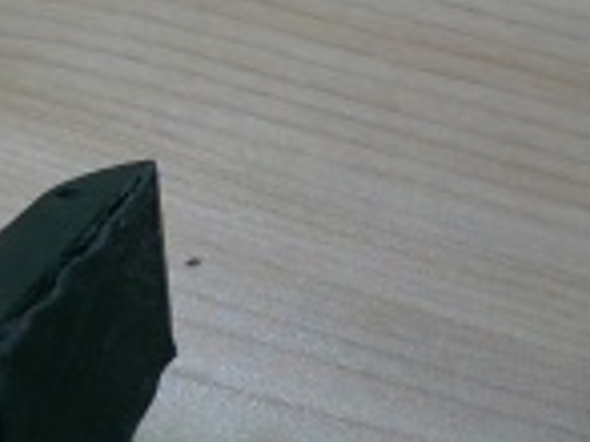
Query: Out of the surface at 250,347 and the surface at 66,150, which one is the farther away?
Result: the surface at 66,150
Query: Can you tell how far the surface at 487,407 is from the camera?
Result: approximately 5 inches
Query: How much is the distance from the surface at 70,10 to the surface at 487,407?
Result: approximately 4 inches
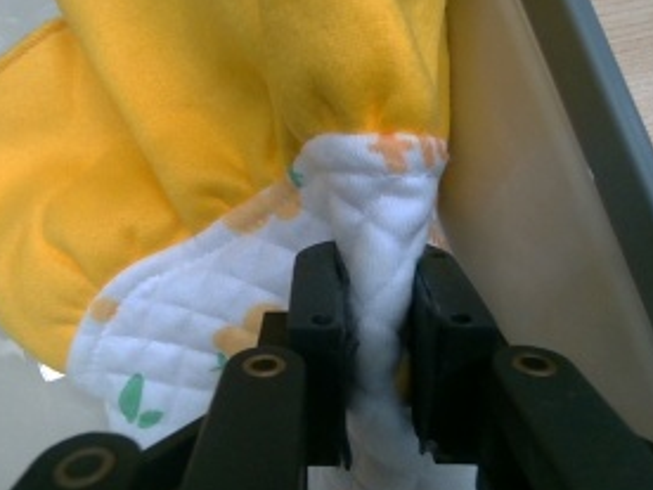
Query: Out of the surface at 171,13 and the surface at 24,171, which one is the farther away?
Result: the surface at 24,171
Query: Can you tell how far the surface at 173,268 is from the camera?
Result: approximately 4 inches
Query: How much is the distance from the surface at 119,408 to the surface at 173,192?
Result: approximately 2 inches
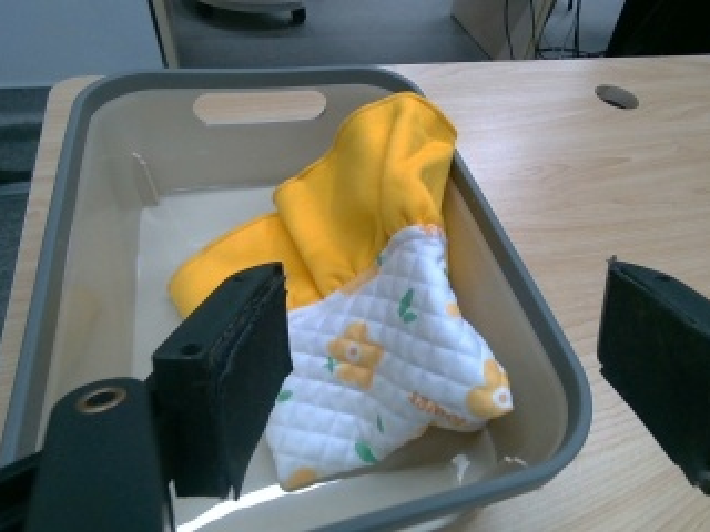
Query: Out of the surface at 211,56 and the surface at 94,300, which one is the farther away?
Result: the surface at 211,56
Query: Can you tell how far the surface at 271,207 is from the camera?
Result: approximately 14 inches
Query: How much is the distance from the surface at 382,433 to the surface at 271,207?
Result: approximately 7 inches
